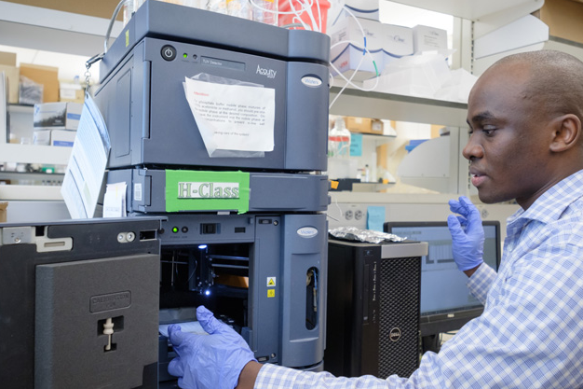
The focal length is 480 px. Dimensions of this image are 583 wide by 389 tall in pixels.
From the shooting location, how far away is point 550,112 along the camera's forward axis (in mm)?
773

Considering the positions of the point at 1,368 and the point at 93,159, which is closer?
the point at 1,368

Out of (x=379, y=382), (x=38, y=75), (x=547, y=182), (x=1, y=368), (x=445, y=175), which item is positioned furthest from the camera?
(x=38, y=75)

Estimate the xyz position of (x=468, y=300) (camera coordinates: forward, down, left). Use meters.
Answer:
(1.53, 0.35, -0.58)

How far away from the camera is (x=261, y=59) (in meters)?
0.76

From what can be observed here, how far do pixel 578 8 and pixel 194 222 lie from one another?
172cm

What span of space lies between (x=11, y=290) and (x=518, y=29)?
5.88ft

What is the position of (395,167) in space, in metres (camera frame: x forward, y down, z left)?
(5.48, -0.31, -1.19)

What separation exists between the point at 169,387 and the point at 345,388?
0.89 feet

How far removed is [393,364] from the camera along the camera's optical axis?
109 centimetres

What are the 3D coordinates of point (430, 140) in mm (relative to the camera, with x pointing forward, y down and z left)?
(2040, -229, -596)

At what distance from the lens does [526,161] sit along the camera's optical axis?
811 millimetres

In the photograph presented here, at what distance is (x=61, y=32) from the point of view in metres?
1.42

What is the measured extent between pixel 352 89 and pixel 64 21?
2.73 ft

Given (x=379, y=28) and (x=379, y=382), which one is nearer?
(x=379, y=382)

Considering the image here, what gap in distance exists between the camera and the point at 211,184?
71 centimetres

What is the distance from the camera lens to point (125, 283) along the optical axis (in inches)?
23.3

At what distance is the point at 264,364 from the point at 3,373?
13.8 inches

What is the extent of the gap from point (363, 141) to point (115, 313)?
16.7 ft

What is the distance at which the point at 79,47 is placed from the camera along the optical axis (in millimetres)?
1639

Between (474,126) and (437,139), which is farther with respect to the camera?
(437,139)

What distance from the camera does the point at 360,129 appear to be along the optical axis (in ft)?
16.7

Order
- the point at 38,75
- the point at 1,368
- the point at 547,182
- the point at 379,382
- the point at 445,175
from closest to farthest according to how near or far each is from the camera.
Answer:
the point at 1,368, the point at 379,382, the point at 547,182, the point at 445,175, the point at 38,75
